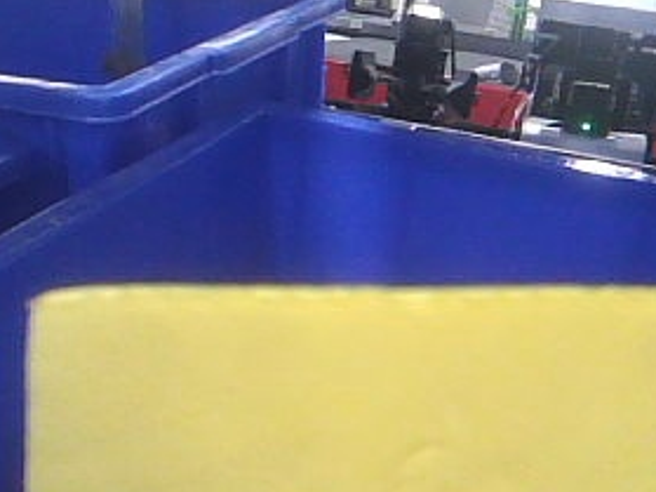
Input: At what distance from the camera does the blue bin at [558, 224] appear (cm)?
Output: 70 centimeters
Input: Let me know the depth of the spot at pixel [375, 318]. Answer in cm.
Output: 9 centimeters
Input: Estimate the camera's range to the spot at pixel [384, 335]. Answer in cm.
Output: 9 centimeters
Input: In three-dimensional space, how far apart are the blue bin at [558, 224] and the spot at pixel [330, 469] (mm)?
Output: 628 millimeters
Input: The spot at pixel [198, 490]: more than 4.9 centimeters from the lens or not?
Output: Yes
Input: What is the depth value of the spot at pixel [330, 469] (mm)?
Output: 86 millimeters
